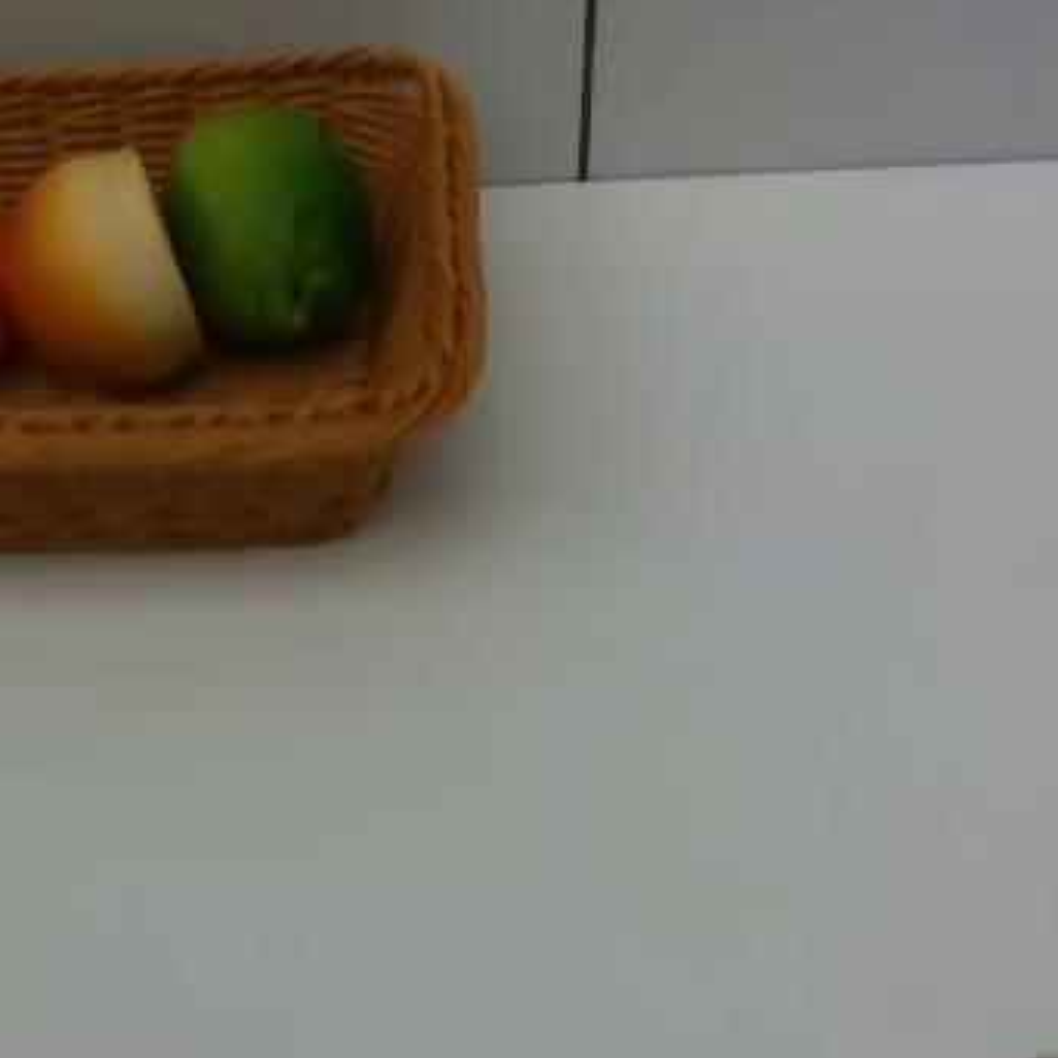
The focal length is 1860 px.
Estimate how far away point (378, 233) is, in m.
0.575
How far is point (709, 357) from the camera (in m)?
0.558
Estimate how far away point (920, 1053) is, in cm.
39.0
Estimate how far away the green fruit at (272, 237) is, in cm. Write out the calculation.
Physical span ≈ 7.1 cm
Edge pixels: (246, 105), (295, 348)
Span in pixels = sqrt((295 - 246)^2 + (348 - 105)^2) = 248 px
Depth = focal length * physical span / span in pixels = 1860 * 7.1 / 248 = 53.2 cm
